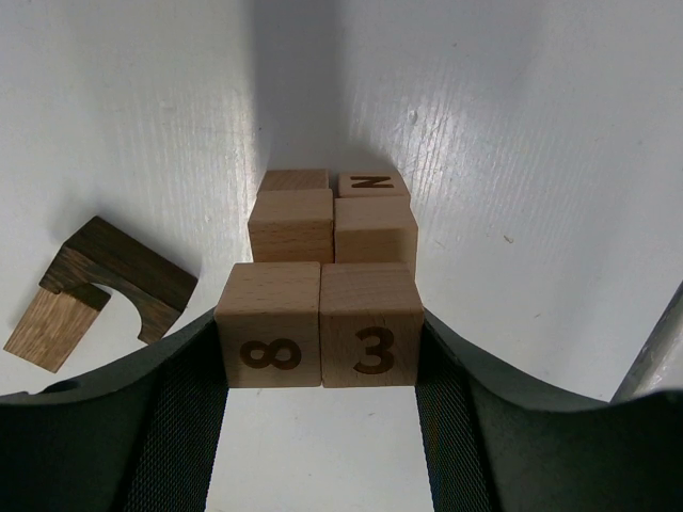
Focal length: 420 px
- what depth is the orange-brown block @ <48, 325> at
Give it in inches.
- 8.7 inches
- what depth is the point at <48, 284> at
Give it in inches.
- 7.5 inches
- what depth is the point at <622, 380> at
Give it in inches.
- 10.7 inches
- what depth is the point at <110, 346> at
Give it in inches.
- 9.7 inches
